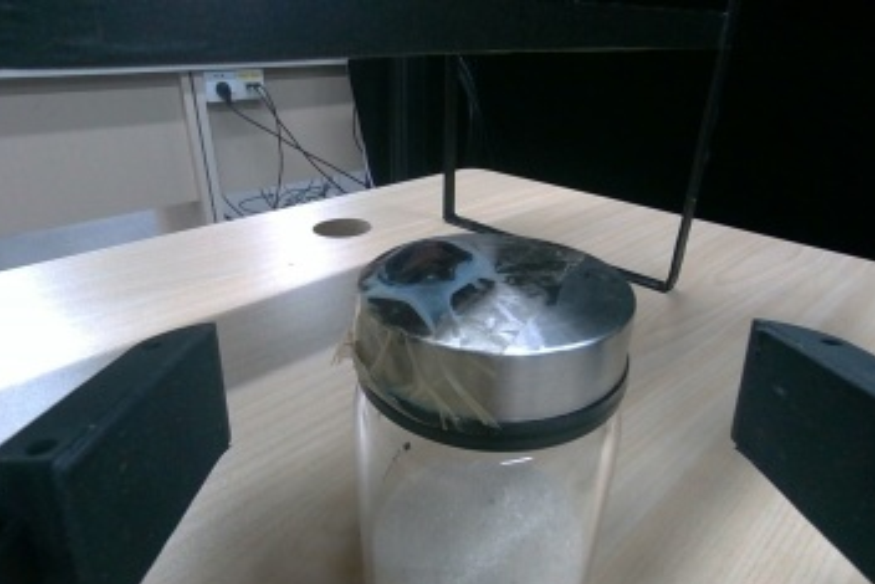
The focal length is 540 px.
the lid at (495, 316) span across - 4.9 centimetres
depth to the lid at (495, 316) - 9.4 centimetres
